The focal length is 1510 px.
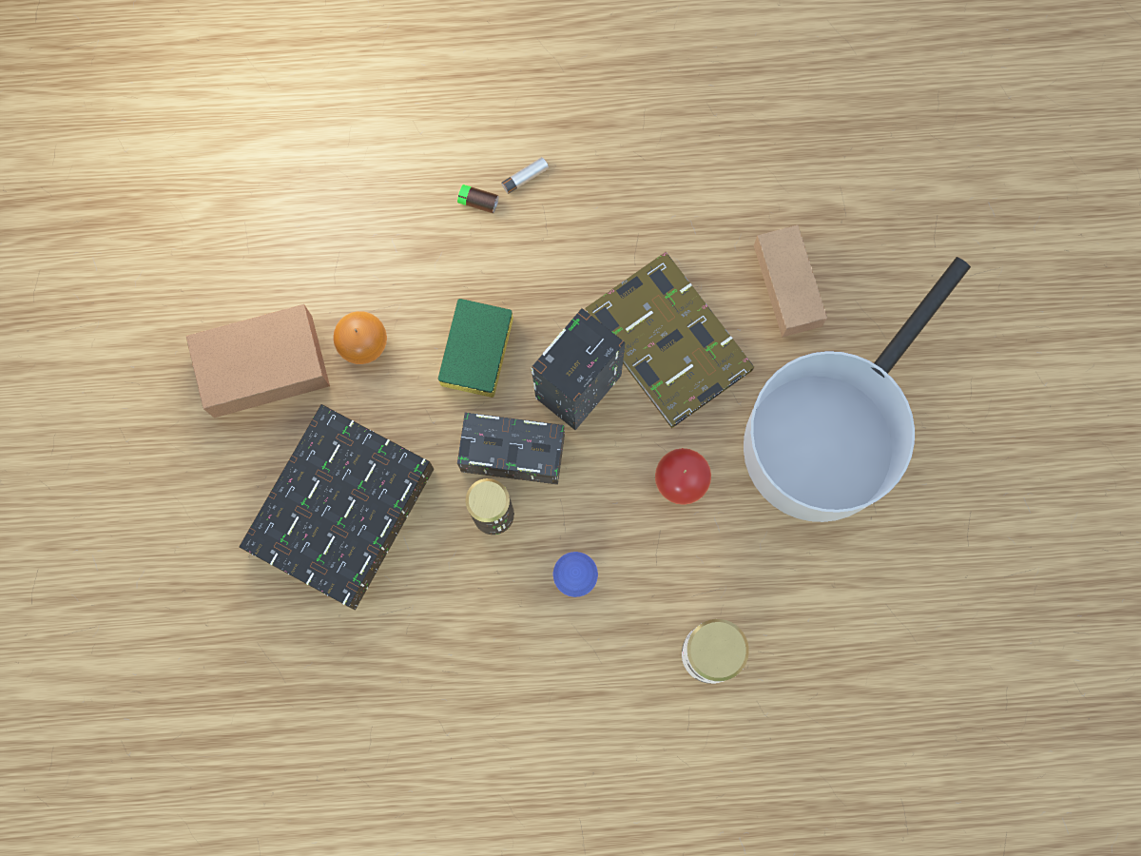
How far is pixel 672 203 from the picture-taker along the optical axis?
2.021 m

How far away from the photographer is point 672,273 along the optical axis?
1.979 m

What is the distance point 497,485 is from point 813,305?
0.479 metres

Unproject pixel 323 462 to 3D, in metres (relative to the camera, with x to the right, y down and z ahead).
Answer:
(-0.310, 0.044, 1.897)

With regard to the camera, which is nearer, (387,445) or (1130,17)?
(387,445)

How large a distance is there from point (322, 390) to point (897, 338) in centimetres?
73.8

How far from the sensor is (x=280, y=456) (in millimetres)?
1960

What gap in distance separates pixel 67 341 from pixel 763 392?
912 millimetres

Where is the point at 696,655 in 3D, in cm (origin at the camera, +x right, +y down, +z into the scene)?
(15.0, 27.1, 179.8)

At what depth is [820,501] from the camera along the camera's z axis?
6.360 ft

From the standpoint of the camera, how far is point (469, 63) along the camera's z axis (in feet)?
6.763

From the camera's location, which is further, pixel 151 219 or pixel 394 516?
pixel 151 219

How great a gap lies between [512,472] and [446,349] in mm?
187

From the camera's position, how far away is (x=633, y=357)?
195.8cm

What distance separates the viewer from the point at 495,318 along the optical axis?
1.955 m

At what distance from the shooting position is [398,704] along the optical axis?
1.898 m
